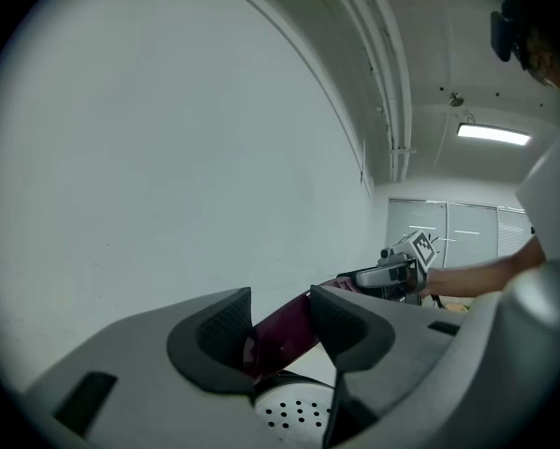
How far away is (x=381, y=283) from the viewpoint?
18.4cm

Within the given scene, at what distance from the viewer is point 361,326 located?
0.164 ft

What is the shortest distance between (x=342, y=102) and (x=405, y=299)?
164.0 centimetres

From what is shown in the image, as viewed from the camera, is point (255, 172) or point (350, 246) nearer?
point (255, 172)

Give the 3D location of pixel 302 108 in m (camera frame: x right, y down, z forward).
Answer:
(0.101, -0.520, 0.518)

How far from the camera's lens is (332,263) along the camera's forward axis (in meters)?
0.938

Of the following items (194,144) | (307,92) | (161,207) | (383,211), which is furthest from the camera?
(383,211)

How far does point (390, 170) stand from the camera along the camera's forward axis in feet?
6.607

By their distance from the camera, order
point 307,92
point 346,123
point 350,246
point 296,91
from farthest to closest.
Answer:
point 350,246 → point 346,123 → point 307,92 → point 296,91

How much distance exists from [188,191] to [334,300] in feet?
1.028

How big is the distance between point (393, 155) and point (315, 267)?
2196mm

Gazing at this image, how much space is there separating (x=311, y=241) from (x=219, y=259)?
1.464ft

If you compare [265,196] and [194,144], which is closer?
[194,144]

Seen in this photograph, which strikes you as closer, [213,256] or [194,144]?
[194,144]

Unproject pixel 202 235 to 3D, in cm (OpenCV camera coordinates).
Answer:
(-17.4, 2.6, 29.7)

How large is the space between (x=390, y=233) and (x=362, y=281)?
279.3 cm

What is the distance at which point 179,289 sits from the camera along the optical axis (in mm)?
261

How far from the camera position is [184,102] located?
214 mm

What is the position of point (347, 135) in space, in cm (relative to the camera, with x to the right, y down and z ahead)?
(57.0, -74.6, 99.4)

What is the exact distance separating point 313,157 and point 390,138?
1705 mm

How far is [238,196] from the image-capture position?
35.5 cm

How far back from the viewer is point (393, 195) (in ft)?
7.420

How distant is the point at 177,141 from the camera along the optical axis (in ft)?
0.742
